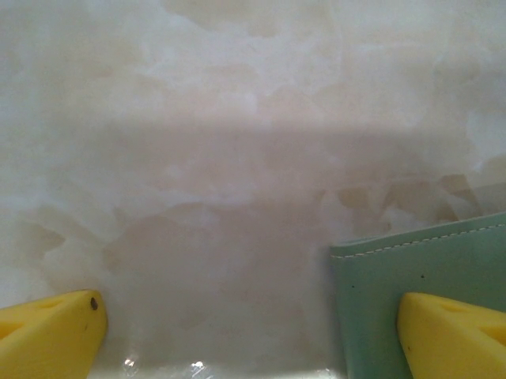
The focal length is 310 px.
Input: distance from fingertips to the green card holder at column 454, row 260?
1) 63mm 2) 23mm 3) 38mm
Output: 1)
